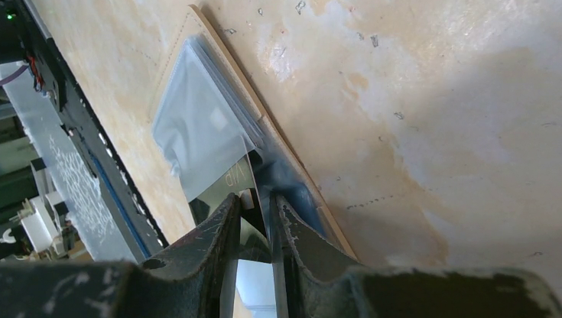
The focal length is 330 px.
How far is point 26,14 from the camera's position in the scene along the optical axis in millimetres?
350

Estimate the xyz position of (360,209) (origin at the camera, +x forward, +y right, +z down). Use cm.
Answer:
(12.1, 2.9, 1.8)

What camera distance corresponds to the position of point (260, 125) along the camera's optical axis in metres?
0.135

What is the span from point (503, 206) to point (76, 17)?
0.308 meters

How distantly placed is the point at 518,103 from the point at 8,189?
734.0 cm

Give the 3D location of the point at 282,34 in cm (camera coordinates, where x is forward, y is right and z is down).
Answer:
(11.5, 0.0, -4.3)

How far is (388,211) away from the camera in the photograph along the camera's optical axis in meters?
0.113

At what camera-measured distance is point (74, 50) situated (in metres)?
0.292

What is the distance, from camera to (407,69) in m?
0.090

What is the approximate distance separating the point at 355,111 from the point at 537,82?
0.046 m

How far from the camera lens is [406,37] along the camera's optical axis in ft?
0.285

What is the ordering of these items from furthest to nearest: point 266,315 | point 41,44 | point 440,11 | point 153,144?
point 41,44
point 153,144
point 266,315
point 440,11

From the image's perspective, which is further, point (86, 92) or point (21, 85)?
point (21, 85)

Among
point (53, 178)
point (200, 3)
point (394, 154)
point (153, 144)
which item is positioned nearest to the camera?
point (394, 154)

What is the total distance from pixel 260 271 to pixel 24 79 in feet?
1.918

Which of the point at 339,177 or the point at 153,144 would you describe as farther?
the point at 153,144

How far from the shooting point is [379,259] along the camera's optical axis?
0.408 feet

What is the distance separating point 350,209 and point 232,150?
0.183 ft

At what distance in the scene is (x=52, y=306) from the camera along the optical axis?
3.0cm

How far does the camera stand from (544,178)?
0.257 feet

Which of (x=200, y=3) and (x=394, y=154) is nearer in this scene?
(x=394, y=154)

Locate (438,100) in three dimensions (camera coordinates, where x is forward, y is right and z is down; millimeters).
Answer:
(87, 41, -15)
